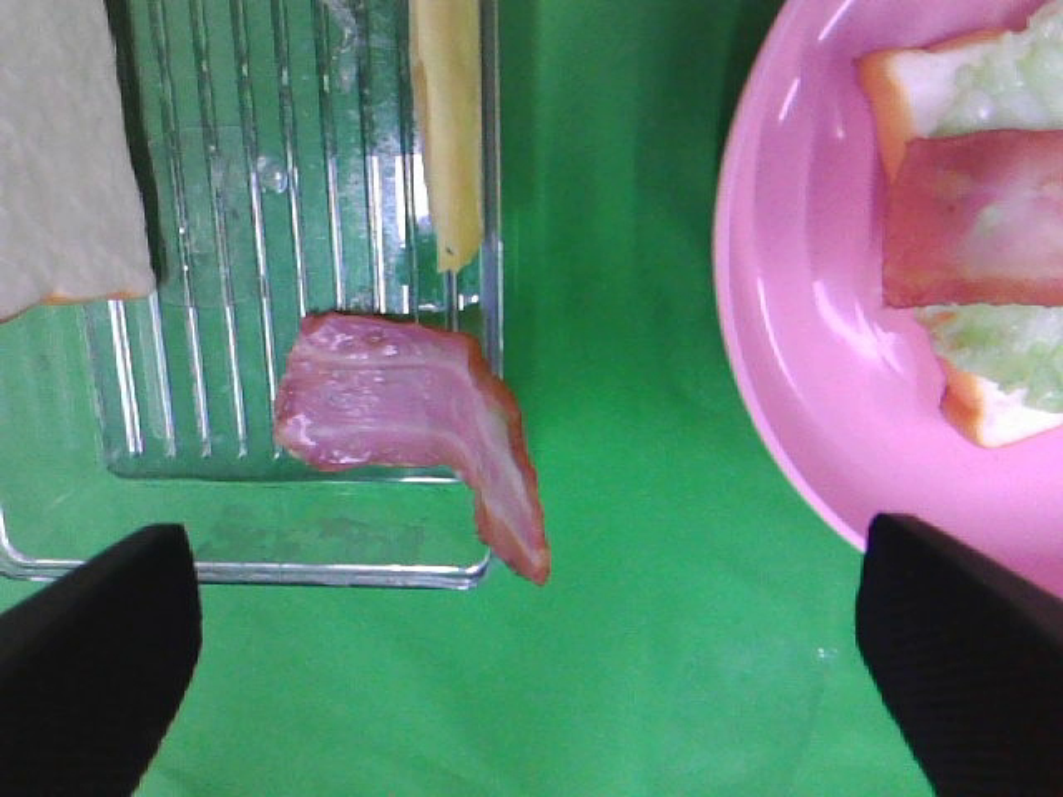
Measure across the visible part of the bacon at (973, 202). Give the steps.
Physical size ≈ 4.1 cm
Opposite edges: (973, 133), (973, 303)
Size in pixels = 303 - 133 = 170 px
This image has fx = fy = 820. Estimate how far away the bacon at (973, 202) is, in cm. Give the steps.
Depth = focal length × physical size / size in pixels = 820 × 4.1 / 170 = 19.8 cm
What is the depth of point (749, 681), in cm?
27.0
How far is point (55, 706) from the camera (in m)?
0.09
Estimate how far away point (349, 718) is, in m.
0.28
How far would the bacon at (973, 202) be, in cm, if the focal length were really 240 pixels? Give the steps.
Depth = focal length × physical size / size in pixels = 240 × 4.1 / 170 = 5.8 cm
